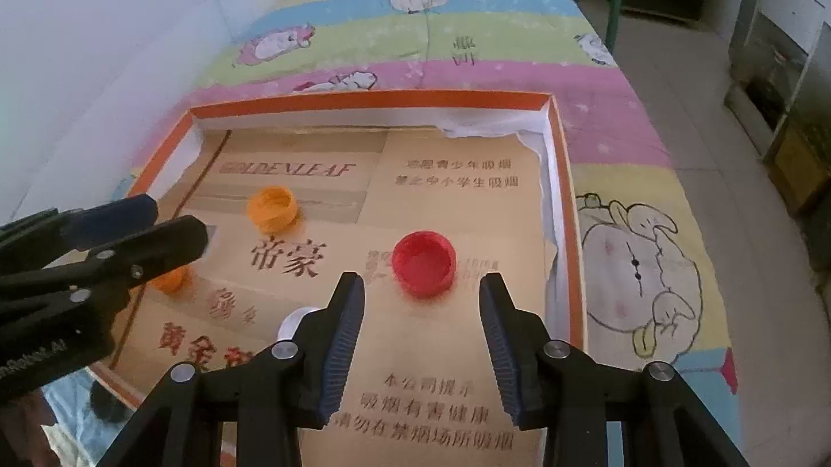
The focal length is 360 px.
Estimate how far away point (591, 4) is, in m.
1.64
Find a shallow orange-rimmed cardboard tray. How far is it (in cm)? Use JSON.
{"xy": [419, 443], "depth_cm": 12.2}
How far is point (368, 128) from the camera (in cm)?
25.3
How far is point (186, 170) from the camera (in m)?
0.26
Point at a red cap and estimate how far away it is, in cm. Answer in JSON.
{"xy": [422, 257], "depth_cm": 17.0}
